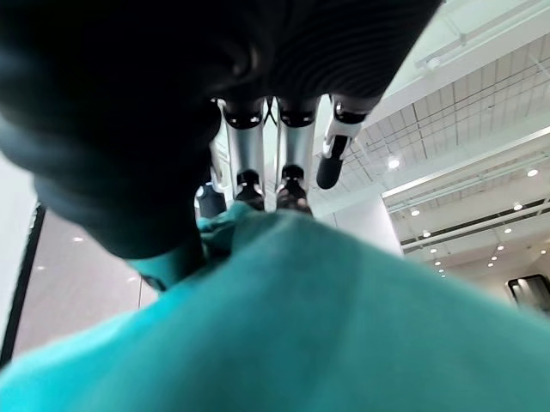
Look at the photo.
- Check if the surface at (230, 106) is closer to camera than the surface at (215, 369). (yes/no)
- No.
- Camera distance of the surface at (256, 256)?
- About 7.5cm.
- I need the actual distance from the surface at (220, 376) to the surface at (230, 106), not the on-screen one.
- About 10.2cm.
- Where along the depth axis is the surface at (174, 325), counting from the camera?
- About 6.2cm.
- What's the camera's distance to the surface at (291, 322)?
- About 6.2cm.
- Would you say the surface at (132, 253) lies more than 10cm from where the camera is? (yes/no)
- No.
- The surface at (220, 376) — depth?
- About 5.4cm.
